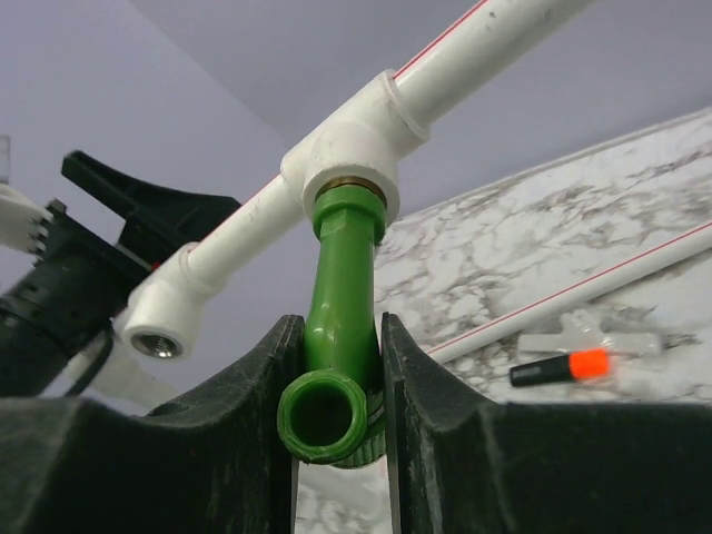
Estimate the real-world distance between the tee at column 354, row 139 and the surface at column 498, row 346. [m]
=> Best guess: 0.457 meters.
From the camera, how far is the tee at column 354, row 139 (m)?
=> It's about 0.160 meters away.
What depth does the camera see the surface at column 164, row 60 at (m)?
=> It's 0.741 meters away.
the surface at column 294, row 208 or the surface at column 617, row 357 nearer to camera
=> Pretty sure it's the surface at column 294, row 208.
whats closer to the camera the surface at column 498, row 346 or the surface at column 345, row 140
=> The surface at column 345, row 140 sits closer.
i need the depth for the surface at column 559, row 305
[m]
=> It's about 0.505 meters away.
